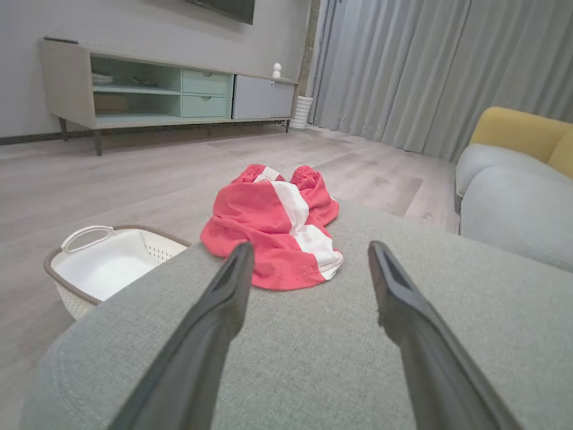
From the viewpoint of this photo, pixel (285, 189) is 386 mm away.
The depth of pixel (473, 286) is 312 mm.
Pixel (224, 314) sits 77 mm from the camera.
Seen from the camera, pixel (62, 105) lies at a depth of 1559 mm.
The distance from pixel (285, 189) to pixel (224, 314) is 315 mm.
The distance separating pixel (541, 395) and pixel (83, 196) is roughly 1432 mm.
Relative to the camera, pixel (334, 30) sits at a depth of 3606 mm.
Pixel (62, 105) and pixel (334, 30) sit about 3174 mm from each other.
